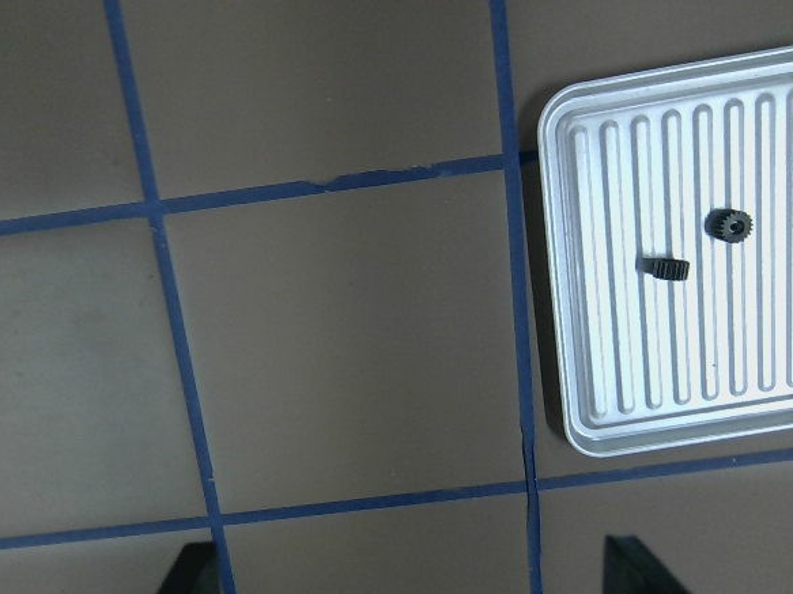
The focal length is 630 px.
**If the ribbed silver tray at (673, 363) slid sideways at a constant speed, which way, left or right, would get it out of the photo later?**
left

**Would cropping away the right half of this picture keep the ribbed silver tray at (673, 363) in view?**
no

